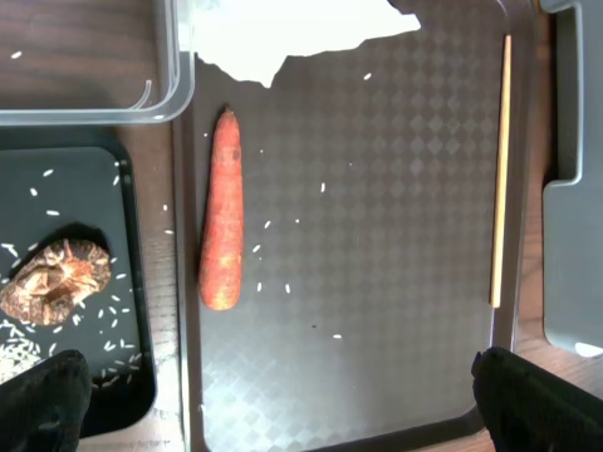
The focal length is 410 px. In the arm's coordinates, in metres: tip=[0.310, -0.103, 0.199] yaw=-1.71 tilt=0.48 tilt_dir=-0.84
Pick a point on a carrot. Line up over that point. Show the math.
Carrot: pixel (222, 240)
Going straight down, the gripper lands at: (192, 247)
Error right in the image ≈ 0.018 m
Error up in the image ≈ 0.007 m
Image right, in the arm's axes = (cos(yaw), sin(yaw)) = (cos(-1.71), sin(-1.71)) = (-0.139, -0.990)
Image up, in the arm's axes = (-sin(yaw), cos(yaw)) = (0.990, -0.139)
Move = error right × image right + error up × image up = 0.018 × (-0.139, -0.990) + 0.007 × (0.990, -0.139) = (0.004, -0.019) m
Goal = tip + move = (0.310, -0.103) + (0.004, -0.019) = (0.314, -0.122) m
Distance to move = √(0.004² + (-0.019)²) = 0.019 m
Lined up before moving (within 0.02 m)? 0.019 < 0.02, so yes
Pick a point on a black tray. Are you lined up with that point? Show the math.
Black tray: pixel (325, 368)
Going straight down, the gripper lands at: (192, 247)
Error right in the image ≈ 0.108 m
Error up in the image ≈ -0.105 m
Image right, in the arm's axes = (cos(yaw), sin(yaw)) = (cos(-1.71), sin(-1.71)) = (-0.139, -0.990)
Image up, in the arm's axes = (-sin(yaw), cos(yaw)) = (0.990, -0.139)
Move = error right × image right + error up × image up = 0.108 × (-0.139, -0.990) + (-0.105) × (0.990, -0.139) = (-0.119, -0.092) m
Goal = tip + move = (0.310, -0.103) + (-0.119, -0.092) = (0.191, -0.195) m
Distance to move = √((-0.119)² + (-0.092)²) = 0.150 m
Lined up (within 0.02 m)? 0.150 ≥ 0.02, so no
